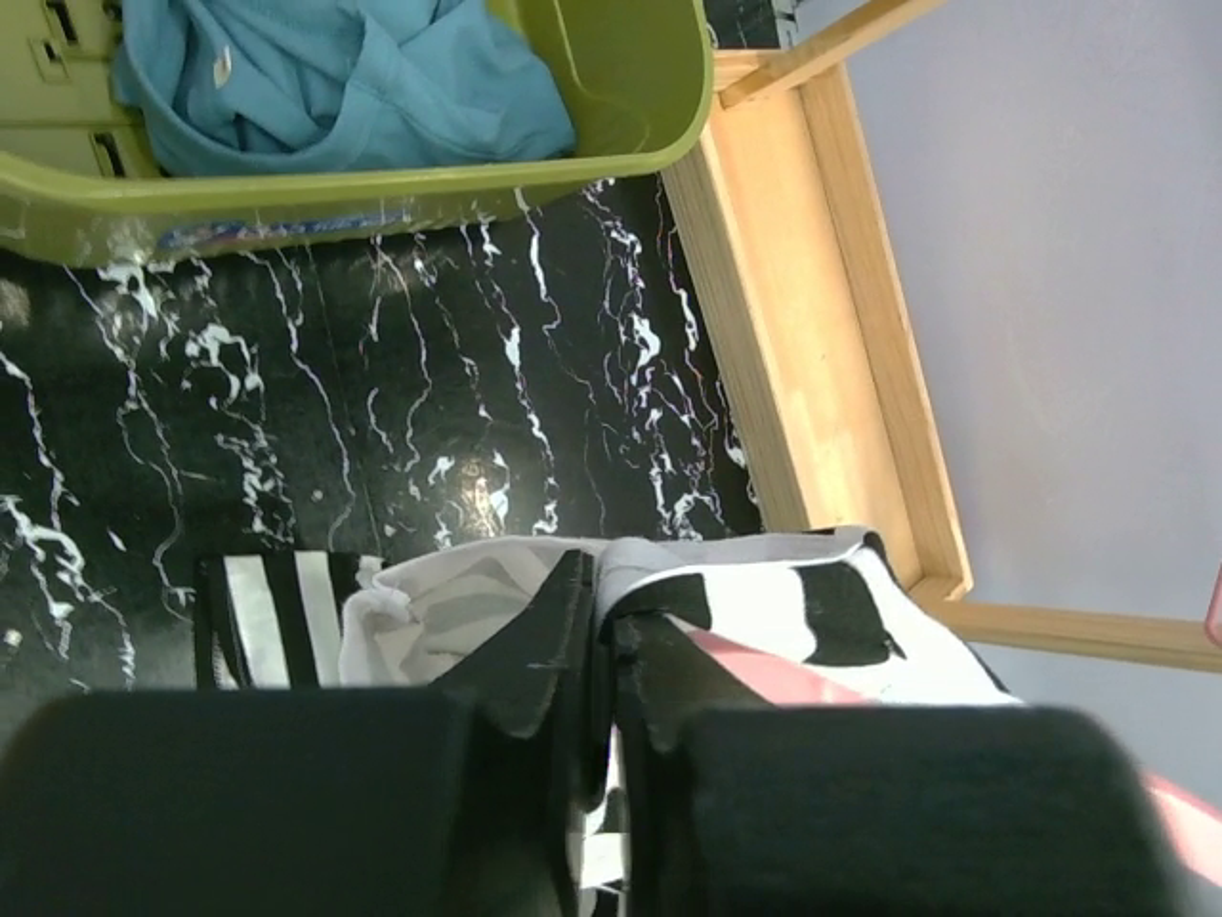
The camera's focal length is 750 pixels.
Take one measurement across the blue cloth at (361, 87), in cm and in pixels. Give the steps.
Physical span: about 24.4 cm
Edge pixels: (115, 87), (556, 87)
Apparent span = 556 - 115 = 441 px
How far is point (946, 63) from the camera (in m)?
0.718
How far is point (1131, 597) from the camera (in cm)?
71.8
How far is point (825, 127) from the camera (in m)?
0.742
